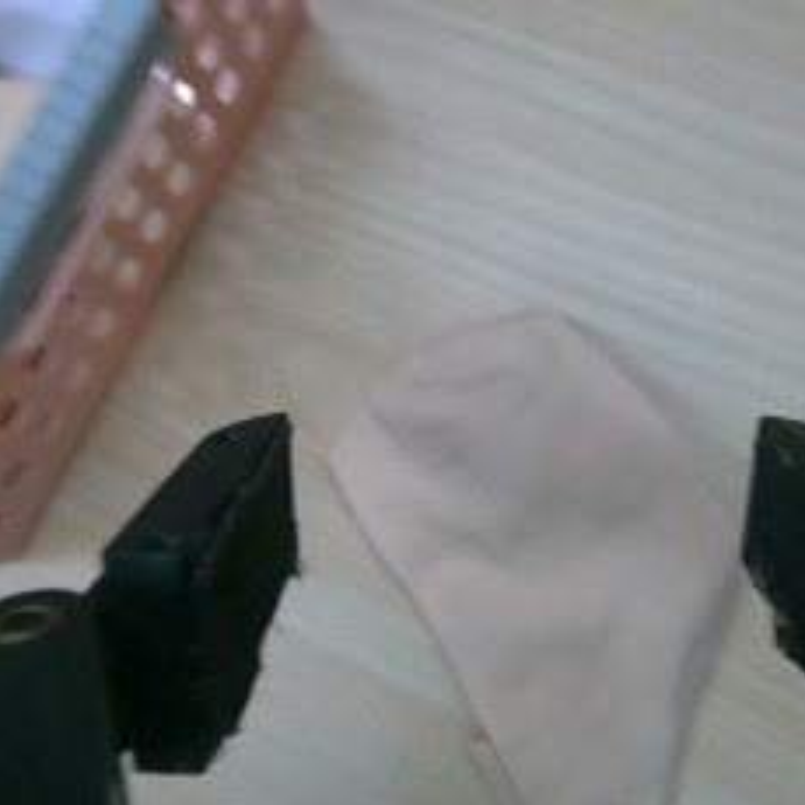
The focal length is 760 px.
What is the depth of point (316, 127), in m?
0.23
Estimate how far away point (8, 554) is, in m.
0.21
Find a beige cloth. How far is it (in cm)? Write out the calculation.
Location: (551, 526)
Edges: (456, 336), (673, 775)
Apparent size = sqrt((673 - 456)^2 + (775 - 336)^2) = 490 px
True size: about 13.1 cm
Depth = focal length * true size / apparent size = 760 * 13.1 / 490 = 20.3 cm
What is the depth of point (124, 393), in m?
0.22
